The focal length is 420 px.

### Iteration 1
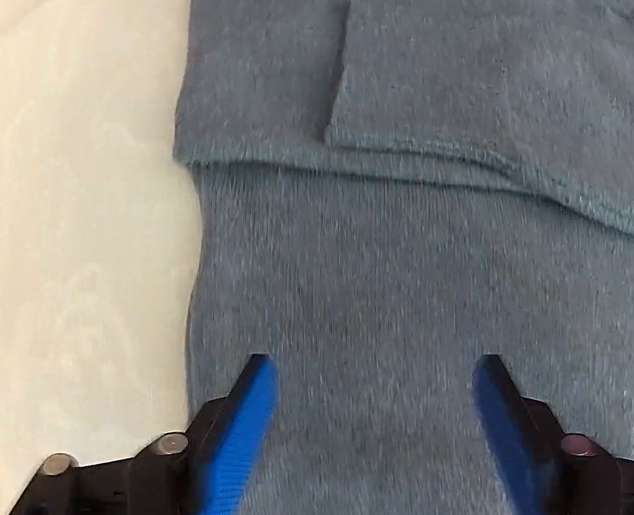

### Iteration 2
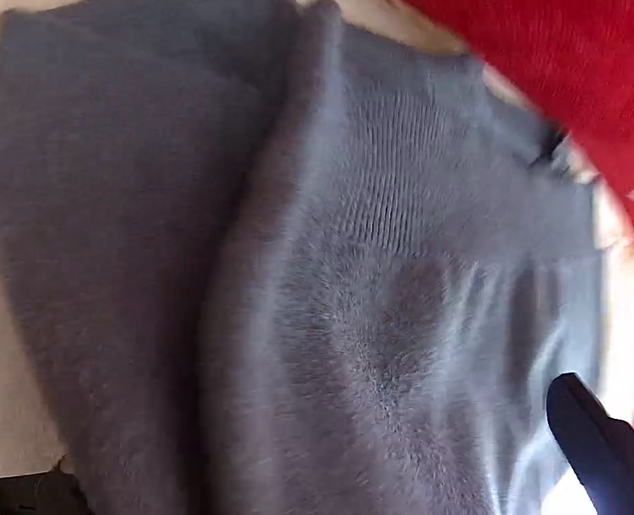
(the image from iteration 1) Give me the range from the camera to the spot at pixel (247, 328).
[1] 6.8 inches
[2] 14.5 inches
1

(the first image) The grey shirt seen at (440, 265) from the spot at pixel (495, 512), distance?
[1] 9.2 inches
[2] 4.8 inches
2

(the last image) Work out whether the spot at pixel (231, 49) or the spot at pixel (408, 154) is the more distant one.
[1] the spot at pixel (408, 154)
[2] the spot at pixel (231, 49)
1

